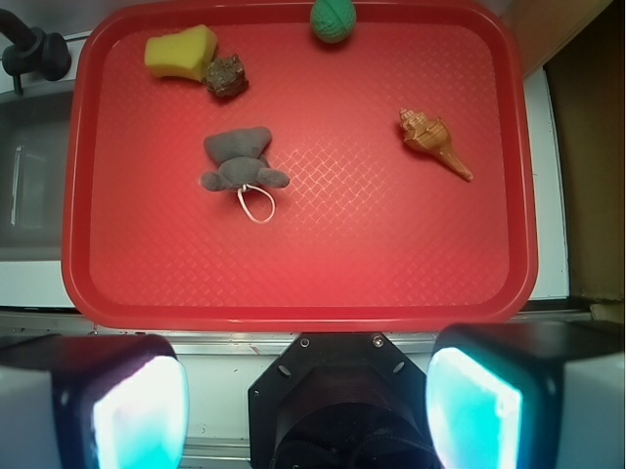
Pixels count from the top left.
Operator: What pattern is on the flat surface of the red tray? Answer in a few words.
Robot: A crisscross diamond pattern
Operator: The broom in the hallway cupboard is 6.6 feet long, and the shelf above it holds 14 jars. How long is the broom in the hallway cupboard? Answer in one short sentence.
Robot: The broom is 6.6 feet long.
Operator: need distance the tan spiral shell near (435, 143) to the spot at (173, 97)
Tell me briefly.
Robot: Approximately 0.252 metres.
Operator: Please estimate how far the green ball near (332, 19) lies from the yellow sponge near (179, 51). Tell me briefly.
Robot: It comes to 0.145 metres.
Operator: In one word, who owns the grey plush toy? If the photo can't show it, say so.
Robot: Unknown
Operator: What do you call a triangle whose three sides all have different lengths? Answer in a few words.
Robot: A scalene triangle
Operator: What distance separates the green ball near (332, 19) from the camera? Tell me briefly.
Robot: Approximately 0.285 metres.
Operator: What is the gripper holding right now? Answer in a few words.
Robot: Nothing, it's empty
